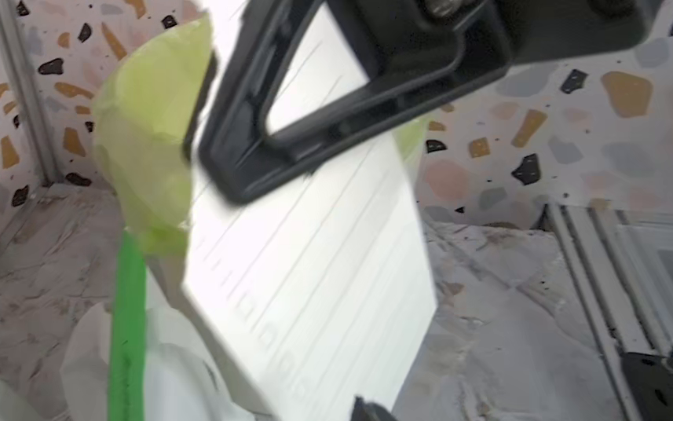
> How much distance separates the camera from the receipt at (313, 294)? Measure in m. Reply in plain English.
The camera is 0.136 metres from the receipt at (313, 294).
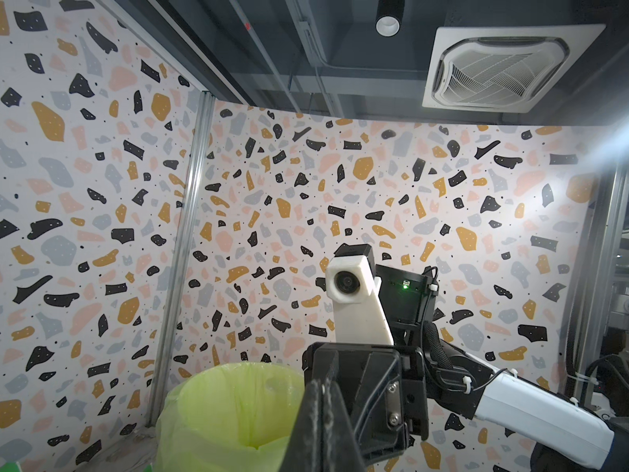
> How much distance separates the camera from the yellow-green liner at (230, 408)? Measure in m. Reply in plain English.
The camera is 0.560 metres from the yellow-green liner at (230, 408).
